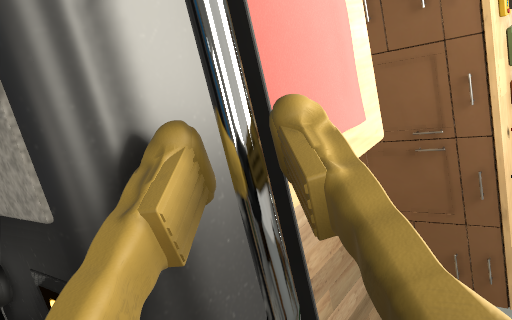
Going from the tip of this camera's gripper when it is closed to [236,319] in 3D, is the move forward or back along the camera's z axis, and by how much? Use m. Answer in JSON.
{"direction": "forward", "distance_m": 0.030}

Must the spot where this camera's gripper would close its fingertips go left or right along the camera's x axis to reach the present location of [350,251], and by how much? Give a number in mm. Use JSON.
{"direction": "right", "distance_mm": 27}

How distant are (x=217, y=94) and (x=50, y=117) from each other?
49 millimetres

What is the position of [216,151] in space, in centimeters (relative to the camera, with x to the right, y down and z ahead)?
(-1.5, -0.3, 15.9)

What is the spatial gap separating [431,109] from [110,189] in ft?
6.633

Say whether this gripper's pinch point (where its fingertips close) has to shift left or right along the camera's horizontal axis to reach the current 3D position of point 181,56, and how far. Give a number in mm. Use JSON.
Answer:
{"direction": "left", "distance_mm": 22}

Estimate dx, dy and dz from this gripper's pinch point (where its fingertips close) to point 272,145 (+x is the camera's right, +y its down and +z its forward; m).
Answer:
(0.015, -0.005, 0.117)

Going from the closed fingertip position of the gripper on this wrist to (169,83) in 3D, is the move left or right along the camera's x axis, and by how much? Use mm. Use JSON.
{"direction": "left", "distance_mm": 25}

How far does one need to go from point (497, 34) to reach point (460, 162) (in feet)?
1.911

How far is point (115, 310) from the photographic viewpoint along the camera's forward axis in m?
0.087

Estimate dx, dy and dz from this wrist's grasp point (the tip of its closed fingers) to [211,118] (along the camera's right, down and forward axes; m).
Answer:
(-0.012, -0.012, 0.022)

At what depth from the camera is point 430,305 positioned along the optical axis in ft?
0.211

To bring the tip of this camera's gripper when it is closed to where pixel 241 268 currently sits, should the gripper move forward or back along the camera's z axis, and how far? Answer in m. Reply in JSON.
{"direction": "forward", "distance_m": 0.033}

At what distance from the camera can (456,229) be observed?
204.6cm

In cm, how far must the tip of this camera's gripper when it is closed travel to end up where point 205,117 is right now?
2.7

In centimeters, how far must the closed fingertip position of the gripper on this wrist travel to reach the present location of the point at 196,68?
3.8

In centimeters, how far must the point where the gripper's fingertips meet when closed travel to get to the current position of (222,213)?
3.7

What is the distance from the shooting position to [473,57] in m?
1.747

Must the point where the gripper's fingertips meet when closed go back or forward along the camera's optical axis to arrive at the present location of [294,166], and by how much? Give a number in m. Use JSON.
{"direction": "back", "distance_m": 0.031}

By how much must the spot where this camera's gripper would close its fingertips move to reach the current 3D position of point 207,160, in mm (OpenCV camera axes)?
(-11, 5, -3)
